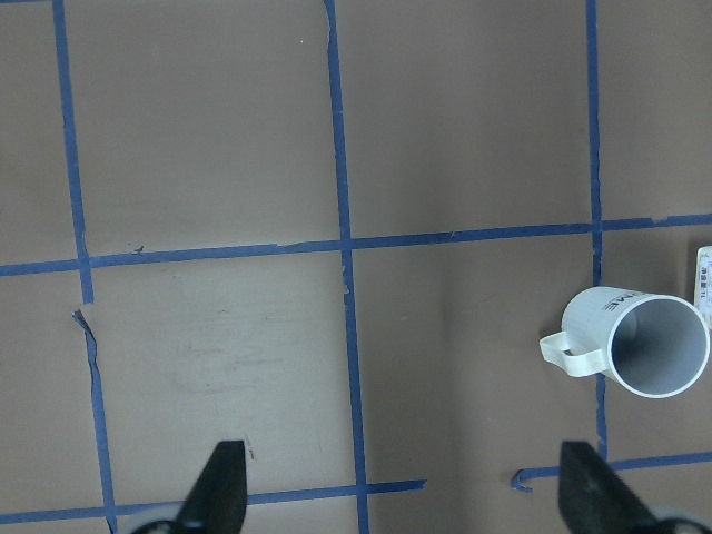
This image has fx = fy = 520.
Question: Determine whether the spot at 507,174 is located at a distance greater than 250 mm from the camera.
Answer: Yes

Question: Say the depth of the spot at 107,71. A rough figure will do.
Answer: 455 mm

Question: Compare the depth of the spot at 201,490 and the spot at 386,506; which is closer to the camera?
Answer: The spot at 201,490

